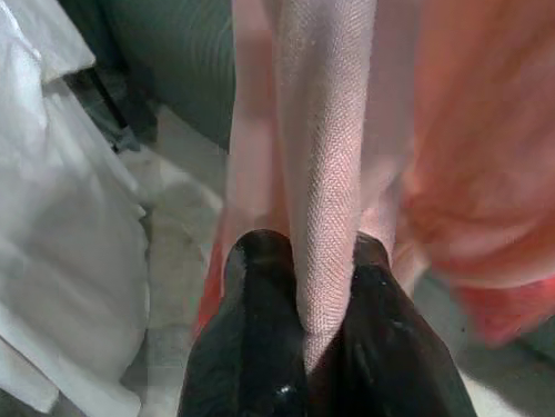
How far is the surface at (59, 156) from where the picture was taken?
0.611 m
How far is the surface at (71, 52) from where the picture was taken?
0.617 m
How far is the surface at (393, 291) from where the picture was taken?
0.065 m
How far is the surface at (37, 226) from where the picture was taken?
0.544 m
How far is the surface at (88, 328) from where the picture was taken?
0.628 m
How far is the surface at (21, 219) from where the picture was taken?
0.518 m
